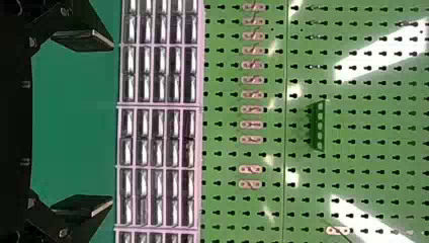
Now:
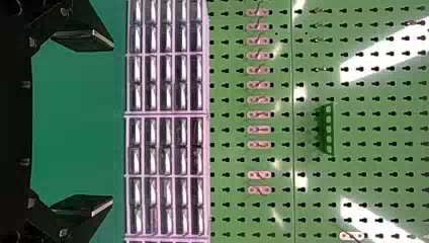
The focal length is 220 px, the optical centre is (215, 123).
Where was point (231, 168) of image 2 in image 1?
[222, 162]
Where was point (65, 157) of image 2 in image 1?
[54, 145]
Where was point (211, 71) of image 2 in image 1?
[206, 64]
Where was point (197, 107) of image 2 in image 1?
[190, 100]
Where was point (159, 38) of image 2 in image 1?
[154, 29]
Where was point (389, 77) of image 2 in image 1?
[380, 77]
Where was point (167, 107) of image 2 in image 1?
[160, 99]
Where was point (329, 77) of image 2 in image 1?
[322, 74]
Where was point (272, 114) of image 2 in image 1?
[265, 110]
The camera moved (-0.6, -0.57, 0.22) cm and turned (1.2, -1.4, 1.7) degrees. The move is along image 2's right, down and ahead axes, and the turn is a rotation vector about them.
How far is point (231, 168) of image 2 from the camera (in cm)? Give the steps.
Match in image 1: (222, 162)
Lens distortion: small
With the camera's turn undone = (222, 162) rotated by (-1.2, 1.4, -1.7) degrees = (229, 167)
Parallax in x = 229 - 231 = -2 px, too small to triangulate
Depth: about 72.9 cm
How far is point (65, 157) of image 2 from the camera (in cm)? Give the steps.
Match in image 1: (54, 145)
Lens distortion: small
With the camera's turn undone = (54, 145) rotated by (-1.2, 1.4, -1.7) degrees = (62, 154)
Parallax in x = 62 - 65 = -3 px, too small to triangulate
Depth: about 38.4 cm
